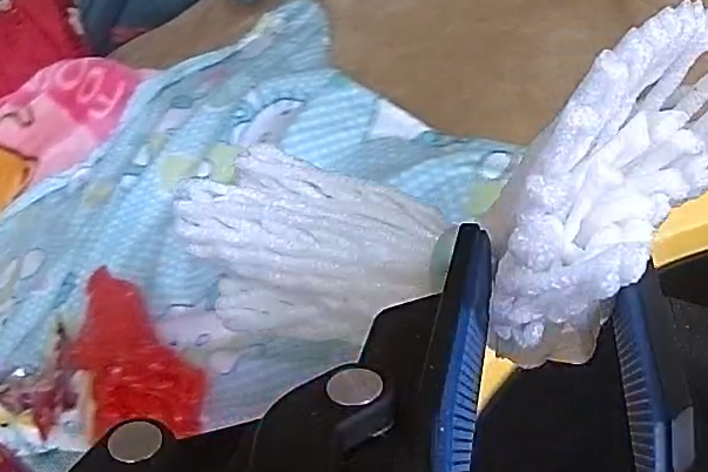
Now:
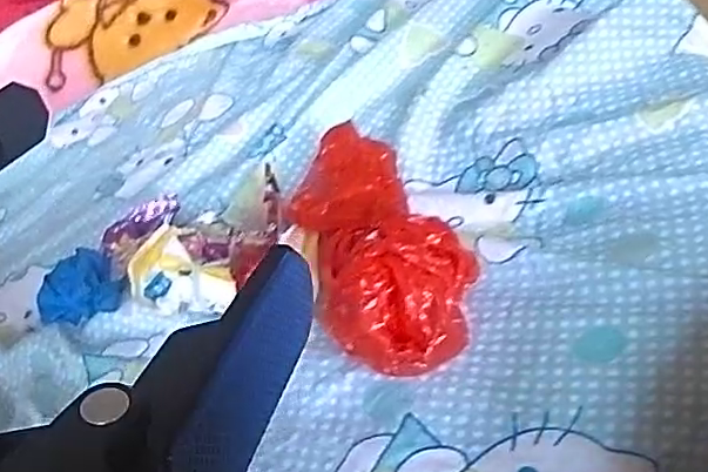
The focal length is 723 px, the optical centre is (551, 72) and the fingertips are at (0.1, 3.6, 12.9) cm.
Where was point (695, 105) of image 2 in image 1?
[379, 189]
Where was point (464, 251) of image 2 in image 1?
[189, 371]
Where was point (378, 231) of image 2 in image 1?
[120, 366]
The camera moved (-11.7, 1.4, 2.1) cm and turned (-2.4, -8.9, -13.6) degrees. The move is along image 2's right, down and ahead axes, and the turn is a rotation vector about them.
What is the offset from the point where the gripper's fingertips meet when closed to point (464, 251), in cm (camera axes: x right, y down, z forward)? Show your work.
Same point in image 1: (189, 371)
Lens distortion: too large to triangulate
Depth by eye ≈ 30.0 cm
Right of the camera ≈ -3.7 cm
Down from the camera ≈ 7.7 cm
Offset = (right, down, depth) - fingertips = (-3.7, 7.7, 30.0) - (0.1, 3.6, 12.9) = (-3.8, 4.1, 17.1) cm
Would the fingertips close on that exact spot? no
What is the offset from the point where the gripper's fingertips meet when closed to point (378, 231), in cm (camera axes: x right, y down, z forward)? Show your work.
Same point in image 1: (120, 366)
Lens distortion: too large to triangulate
Depth by eye ≈ 30.7 cm
Right of the camera ≈ -7.6 cm
Down from the camera ≈ 7.1 cm
Offset = (right, down, depth) - fingertips = (-7.6, 7.1, 30.7) - (0.1, 3.6, 12.9) = (-7.7, 3.5, 17.8) cm
Would the fingertips close on that exact spot? no
